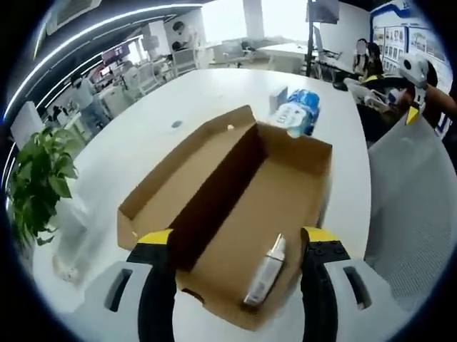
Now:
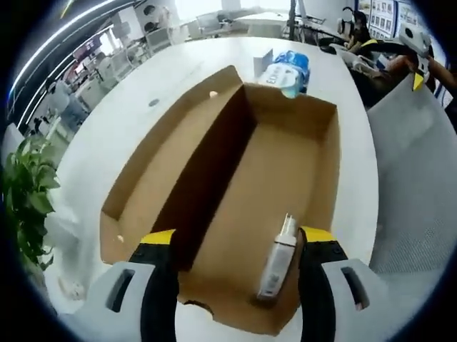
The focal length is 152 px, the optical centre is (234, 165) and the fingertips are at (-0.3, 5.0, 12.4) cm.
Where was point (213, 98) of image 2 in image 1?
[230, 131]
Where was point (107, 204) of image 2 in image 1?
[126, 203]
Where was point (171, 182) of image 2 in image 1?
[189, 196]
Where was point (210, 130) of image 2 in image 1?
[224, 159]
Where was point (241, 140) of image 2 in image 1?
[251, 169]
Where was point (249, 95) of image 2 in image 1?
[260, 132]
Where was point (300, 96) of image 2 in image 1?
[302, 137]
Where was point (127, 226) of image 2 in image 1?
[142, 225]
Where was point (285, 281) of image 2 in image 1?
[272, 288]
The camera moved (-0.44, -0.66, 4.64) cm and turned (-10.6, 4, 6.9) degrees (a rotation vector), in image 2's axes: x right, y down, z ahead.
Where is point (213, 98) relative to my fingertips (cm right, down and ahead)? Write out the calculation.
In image 1: (230, 131)
Lens distortion: small
Without the rotation = (230, 131) rotated by (10.6, -4, -6.9) degrees = (213, 101)
Shift in y = 101 - 98 = 3 px, too small to triangulate
Depth by eye ≈ 25.0 cm
Right of the camera ≈ -3.7 cm
Down from the camera ≈ -12.0 cm
From the fingertips = (right, down, depth) - fingertips = (-3.7, -12.0, 25.0) - (-0.3, 5.0, 12.4) = (-3.4, -17.0, 12.6) cm
Is that point where the fingertips would close? no
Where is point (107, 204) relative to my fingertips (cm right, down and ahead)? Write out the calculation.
In image 1: (126, 203)
Lens distortion: too large to triangulate
Depth by eye ≈ 19.0 cm
Right of the camera ≈ -22.5 cm
Down from the camera ≈ 6.9 cm
From the fingertips = (right, down, depth) - fingertips = (-22.5, 6.9, 19.0) - (-0.3, 5.0, 12.4) = (-22.2, 1.9, 6.6) cm
Is that point where the fingertips would close? no
